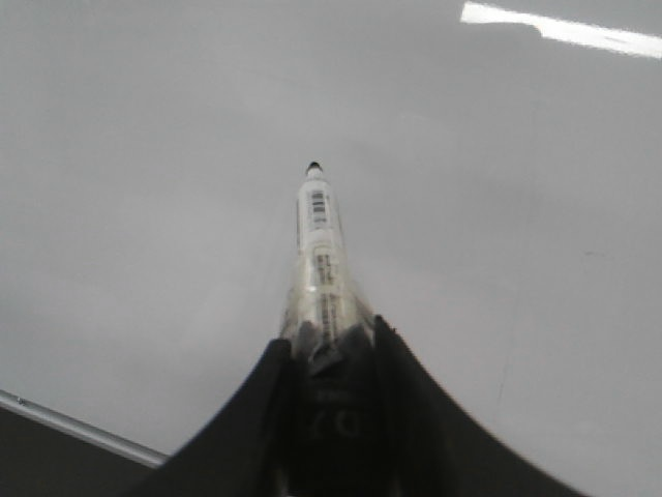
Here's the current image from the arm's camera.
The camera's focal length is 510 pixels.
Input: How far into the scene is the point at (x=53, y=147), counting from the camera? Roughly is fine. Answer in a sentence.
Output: The point at (x=53, y=147) sits 13 inches from the camera.
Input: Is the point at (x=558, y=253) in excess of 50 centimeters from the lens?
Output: no
